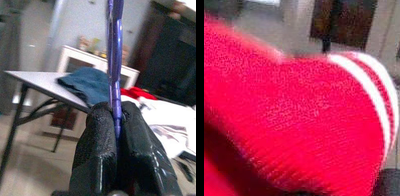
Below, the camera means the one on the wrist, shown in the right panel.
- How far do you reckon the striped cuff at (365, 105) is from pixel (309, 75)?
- 1.4 centimeters
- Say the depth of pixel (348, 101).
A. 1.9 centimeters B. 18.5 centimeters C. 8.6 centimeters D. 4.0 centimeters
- C
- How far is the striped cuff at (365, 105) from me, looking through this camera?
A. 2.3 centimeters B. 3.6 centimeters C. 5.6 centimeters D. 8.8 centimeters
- D
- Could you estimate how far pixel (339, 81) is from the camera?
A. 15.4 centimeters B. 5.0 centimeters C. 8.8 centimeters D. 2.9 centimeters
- C
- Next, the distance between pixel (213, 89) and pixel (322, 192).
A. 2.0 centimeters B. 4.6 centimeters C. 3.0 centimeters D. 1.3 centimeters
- C
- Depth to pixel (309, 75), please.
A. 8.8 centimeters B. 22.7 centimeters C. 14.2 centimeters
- A
